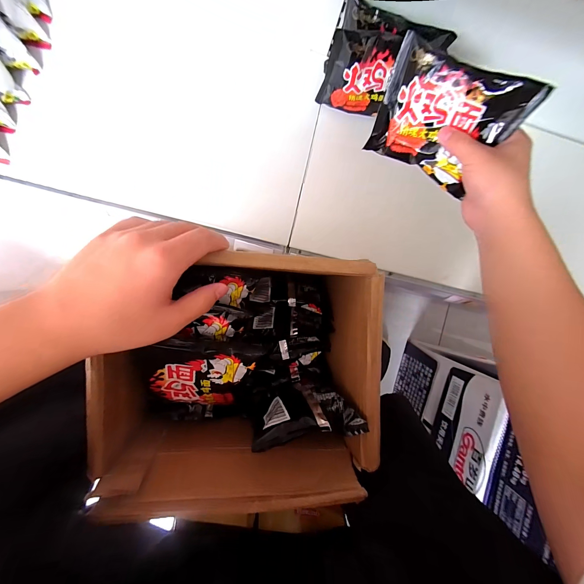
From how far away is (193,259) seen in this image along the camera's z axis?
22.3 centimetres

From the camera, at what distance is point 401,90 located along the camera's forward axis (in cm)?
33.5

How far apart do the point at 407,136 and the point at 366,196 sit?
22.3cm

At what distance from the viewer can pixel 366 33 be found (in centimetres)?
36.8

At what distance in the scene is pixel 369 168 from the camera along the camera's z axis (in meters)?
0.550

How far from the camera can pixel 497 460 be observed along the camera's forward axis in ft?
1.290

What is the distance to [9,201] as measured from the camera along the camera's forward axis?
0.704m

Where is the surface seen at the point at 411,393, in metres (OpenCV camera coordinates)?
(0.257, 0.216, 0.603)

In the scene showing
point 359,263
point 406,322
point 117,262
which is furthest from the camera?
point 406,322

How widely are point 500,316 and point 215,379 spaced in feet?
1.039

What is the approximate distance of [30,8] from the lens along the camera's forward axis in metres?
0.406

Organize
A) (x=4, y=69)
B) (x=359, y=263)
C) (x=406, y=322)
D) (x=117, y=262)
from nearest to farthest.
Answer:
1. (x=117, y=262)
2. (x=359, y=263)
3. (x=4, y=69)
4. (x=406, y=322)

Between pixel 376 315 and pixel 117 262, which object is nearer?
pixel 117 262

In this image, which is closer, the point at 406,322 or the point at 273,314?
the point at 273,314

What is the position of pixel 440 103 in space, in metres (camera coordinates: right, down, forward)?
(0.168, -0.215, 0.316)

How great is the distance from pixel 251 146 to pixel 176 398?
47.4 centimetres

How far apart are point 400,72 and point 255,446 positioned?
44.8 centimetres

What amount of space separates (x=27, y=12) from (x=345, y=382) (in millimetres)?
687

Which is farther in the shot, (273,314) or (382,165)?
(382,165)

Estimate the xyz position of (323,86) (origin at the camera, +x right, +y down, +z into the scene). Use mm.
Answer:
(52, -340, 462)

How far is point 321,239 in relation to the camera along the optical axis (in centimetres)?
63.1

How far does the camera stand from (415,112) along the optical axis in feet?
1.098

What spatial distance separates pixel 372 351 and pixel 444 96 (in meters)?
0.294
